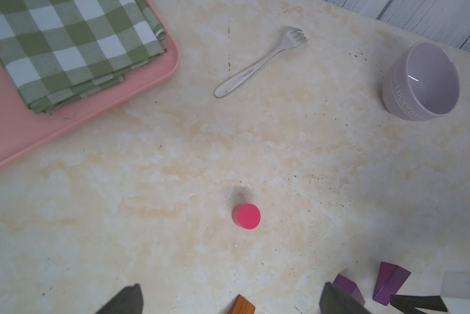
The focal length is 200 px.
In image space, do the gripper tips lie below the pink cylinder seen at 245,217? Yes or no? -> yes
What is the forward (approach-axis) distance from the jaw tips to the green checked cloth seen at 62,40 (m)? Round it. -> 0.21
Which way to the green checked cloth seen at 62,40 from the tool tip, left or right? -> left
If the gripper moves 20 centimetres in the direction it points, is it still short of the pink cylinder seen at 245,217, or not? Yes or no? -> no
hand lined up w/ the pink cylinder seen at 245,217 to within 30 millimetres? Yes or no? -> no
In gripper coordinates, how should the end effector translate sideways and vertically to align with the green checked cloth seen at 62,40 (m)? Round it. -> left: 0.19, then up: 0.12
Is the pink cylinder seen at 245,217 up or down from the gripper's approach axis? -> down
